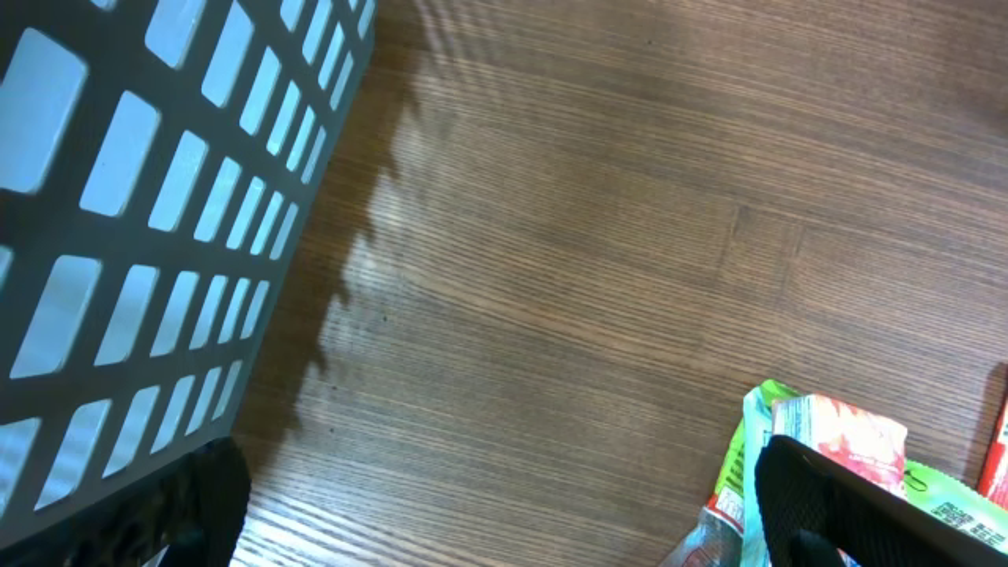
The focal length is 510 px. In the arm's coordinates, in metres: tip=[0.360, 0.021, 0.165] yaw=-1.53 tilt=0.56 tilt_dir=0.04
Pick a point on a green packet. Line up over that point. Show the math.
Green packet: at (939, 495)
Where the gripper would land: (502, 382)
Offset right in the image ≈ 0.217 m
Offset up in the image ≈ -0.053 m
Image right, in the arm's axes = (cos(yaw), sin(yaw)) = (cos(-1.53), sin(-1.53)) = (0.041, -0.999)
Image up, in the arm's axes = (-sin(yaw), cos(yaw)) = (0.999, 0.041)
Move = offset right × image right + offset up × image up = 0.217 × (0.041, -0.999) + (-0.053) × (0.999, 0.041) = (-0.044, -0.219) m
Goal = tip + move = (0.360, 0.021) + (-0.044, -0.219) = (0.316, -0.198) m
Distance to move = √((-0.044)² + (-0.219)²) = 0.223 m
Lined up already (within 0.02 m)? 0.223 ≥ 0.02, so no
